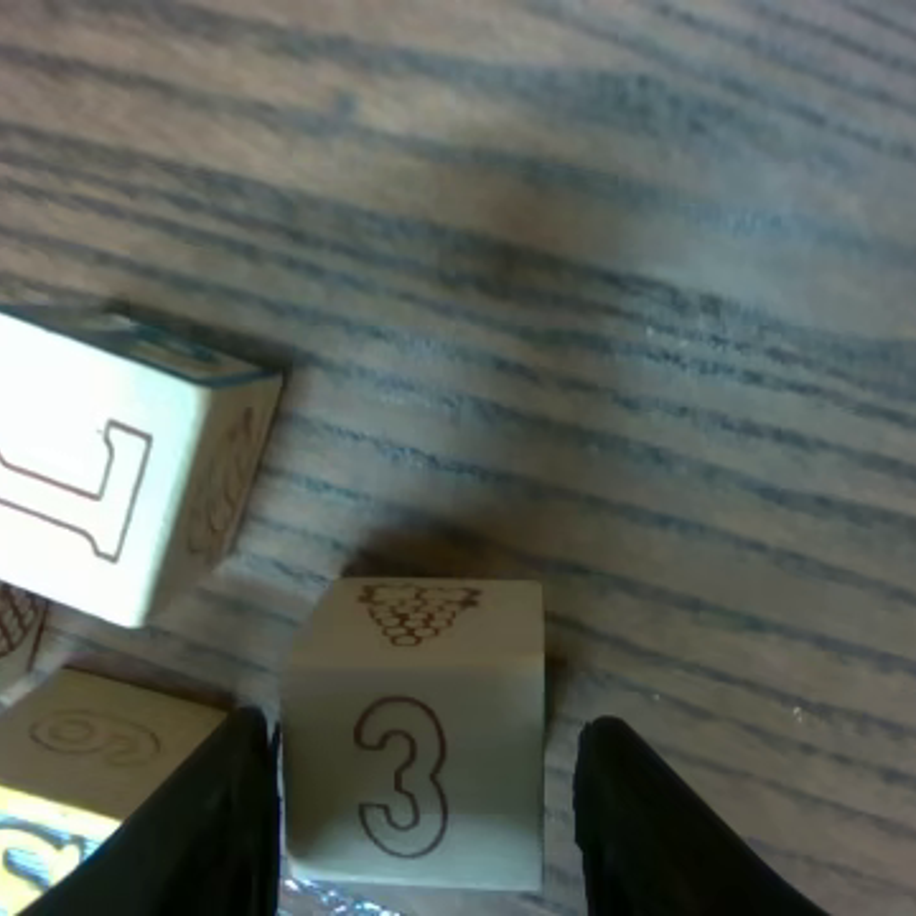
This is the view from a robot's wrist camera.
To swap the places of the white cube @ (413, 685) and the yellow-faced cube @ (34, 790), which way in the image must the white cube @ (413, 685) move, right or left? left
If the white cube @ (413, 685) slides right in the image, does the sideways gap between it and the yellow-faced cube @ (34, 790) get smaller? no
